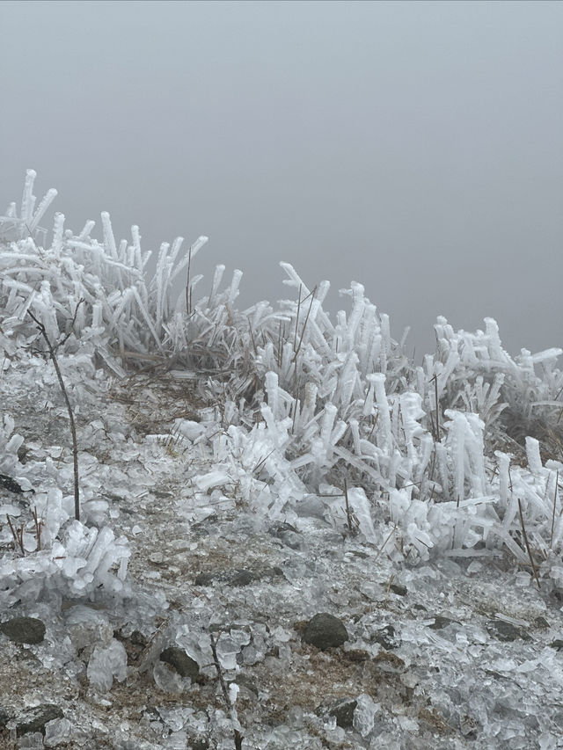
need distance the small stone at (38,718) to the clump of ice at (106,665)
[a] 0.103 m
[b] 0.060 m
[c] 0.178 m
[a]
What width must the gripper clear to close on the clump of ice at (106,665)?
[a] 0.028 m
[b] 0.043 m
[b]
check: width of the icicle at (457,450) < 0.01 m?
[a] Yes
[b] No
[b]
Determine the length of the small stone at (38,718).
[a] 0.186 m
[b] 0.049 m
[c] 0.095 m
[b]
What is the depth value of the small stone at (38,718)?
[a] 1.070 m
[b] 0.721 m
[c] 0.486 m
[d] 0.328 m
[a]
